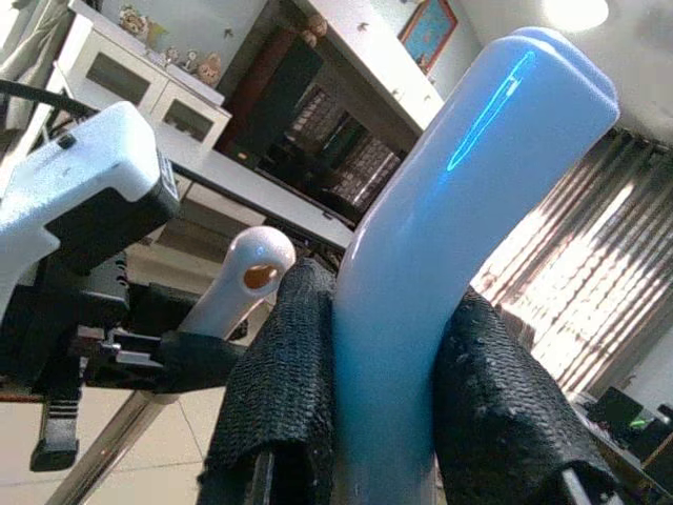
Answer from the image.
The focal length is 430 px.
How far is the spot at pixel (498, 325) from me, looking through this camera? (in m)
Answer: 0.070
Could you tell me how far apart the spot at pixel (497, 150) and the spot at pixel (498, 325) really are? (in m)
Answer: 0.028
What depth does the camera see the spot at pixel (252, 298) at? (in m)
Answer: 0.180
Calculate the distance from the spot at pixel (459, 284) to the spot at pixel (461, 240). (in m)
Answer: 0.007
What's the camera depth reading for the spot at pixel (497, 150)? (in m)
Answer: 0.067
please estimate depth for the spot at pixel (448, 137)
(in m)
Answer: 0.070
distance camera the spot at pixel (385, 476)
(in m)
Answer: 0.070
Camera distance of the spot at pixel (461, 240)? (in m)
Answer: 0.068
